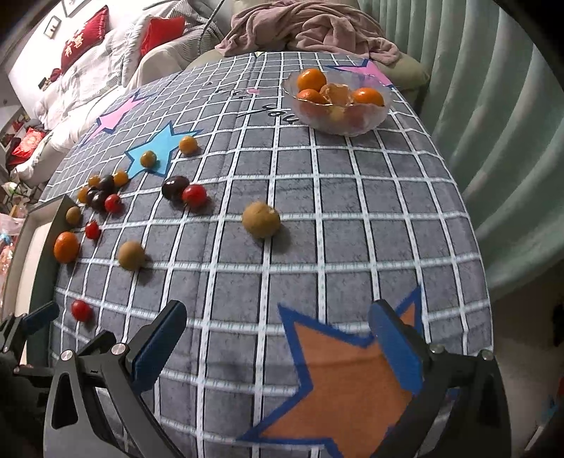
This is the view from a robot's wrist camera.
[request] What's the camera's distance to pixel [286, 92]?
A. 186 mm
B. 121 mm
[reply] A.
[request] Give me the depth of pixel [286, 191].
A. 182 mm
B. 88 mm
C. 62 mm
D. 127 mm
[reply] A.
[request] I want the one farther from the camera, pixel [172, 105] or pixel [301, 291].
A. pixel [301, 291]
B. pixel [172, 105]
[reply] B.
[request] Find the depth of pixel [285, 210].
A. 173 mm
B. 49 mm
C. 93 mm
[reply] A.
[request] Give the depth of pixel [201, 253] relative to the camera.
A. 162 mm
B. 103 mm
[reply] A.
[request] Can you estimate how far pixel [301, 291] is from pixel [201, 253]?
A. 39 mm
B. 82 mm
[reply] B.
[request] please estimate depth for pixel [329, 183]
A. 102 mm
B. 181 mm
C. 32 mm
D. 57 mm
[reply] B.
